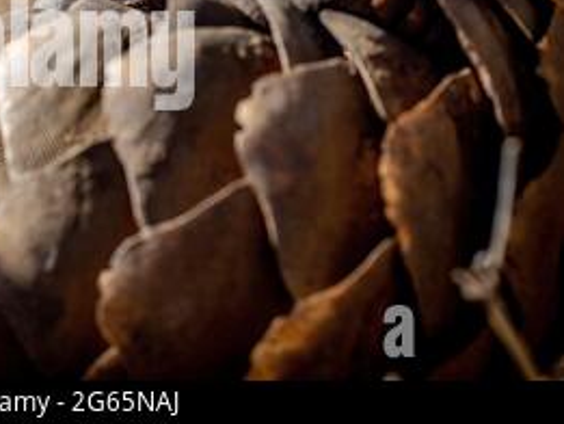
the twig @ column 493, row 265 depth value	317 millimeters
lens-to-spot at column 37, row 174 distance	331 millimeters
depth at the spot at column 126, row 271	318 millimeters
